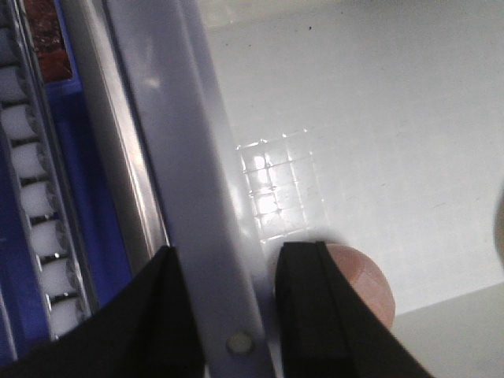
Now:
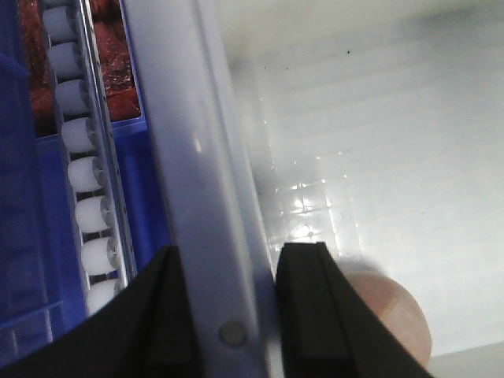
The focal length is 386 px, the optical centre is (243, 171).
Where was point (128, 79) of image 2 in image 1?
[57, 40]
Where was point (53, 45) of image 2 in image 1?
out of view
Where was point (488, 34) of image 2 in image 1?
out of view
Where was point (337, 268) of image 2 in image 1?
on the gripper
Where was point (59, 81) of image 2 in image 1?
out of view
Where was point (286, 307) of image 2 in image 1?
on the gripper
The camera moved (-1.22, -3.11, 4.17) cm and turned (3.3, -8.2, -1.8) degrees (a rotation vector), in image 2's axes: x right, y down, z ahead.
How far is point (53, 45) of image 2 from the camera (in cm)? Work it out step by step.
Match in image 1: out of view, so can't triangulate
Estimated depth ≈ 35.4 cm
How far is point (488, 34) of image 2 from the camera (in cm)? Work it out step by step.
Match in image 1: out of view, so can't triangulate
Estimated depth ≈ 30.8 cm
